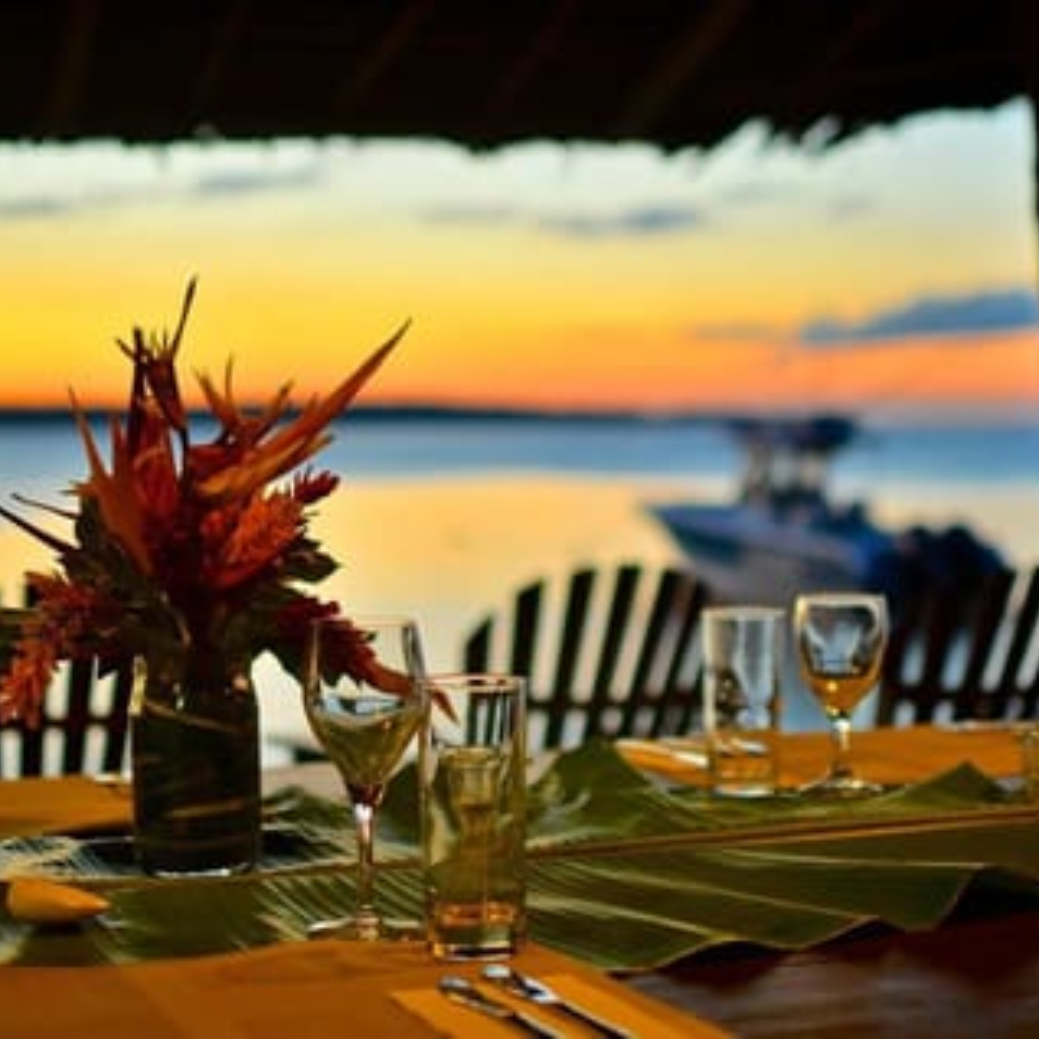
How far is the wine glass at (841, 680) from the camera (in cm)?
225.4
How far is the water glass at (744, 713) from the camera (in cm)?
225.0
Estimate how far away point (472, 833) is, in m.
1.604
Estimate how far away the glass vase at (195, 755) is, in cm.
187.8
